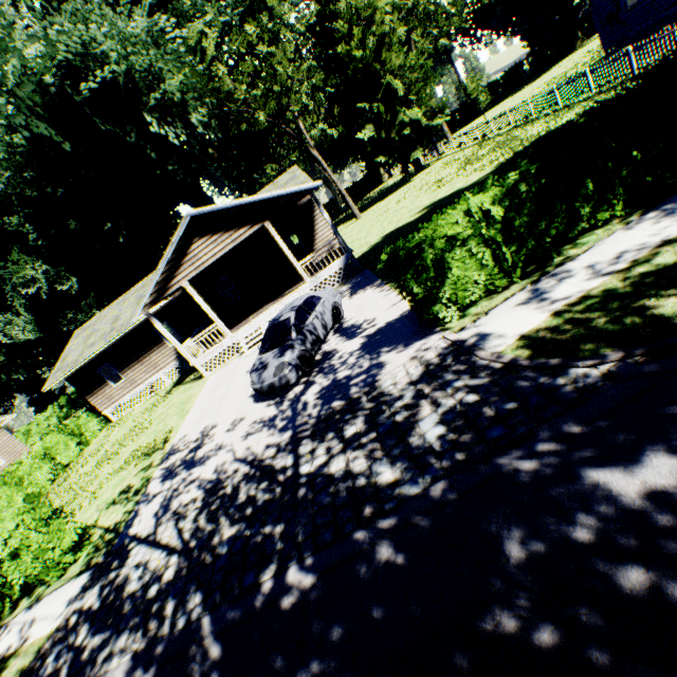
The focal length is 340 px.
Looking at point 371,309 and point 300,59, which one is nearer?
point 371,309

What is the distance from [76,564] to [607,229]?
15529mm

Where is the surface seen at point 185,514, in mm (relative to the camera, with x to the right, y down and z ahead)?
(-3568, 4112, 7902)

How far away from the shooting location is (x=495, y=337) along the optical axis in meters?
6.27

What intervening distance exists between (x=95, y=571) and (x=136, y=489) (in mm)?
3193

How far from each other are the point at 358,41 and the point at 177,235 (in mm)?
29682

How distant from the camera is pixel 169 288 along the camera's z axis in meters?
16.5

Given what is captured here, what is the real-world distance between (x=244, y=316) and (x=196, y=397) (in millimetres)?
6359

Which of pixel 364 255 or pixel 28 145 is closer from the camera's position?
pixel 364 255

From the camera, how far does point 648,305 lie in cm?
481

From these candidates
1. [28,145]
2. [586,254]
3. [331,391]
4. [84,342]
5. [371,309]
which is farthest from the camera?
[28,145]

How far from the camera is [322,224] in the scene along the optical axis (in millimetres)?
20953

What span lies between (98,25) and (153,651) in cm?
3783

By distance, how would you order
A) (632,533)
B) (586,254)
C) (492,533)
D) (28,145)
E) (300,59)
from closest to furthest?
(632,533) → (492,533) → (586,254) → (28,145) → (300,59)

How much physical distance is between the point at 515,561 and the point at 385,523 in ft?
5.50

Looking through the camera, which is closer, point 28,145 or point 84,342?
point 84,342

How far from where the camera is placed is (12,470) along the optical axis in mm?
17969

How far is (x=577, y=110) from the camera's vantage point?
57.3 feet

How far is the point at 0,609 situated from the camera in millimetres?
8938

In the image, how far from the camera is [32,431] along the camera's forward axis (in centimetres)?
4916

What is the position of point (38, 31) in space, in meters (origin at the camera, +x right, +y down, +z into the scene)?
(-24.43, -25.04, 27.58)

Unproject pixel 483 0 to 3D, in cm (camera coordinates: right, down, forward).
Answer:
(1848, -4293, 4300)

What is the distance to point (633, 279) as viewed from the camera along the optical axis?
5395 millimetres
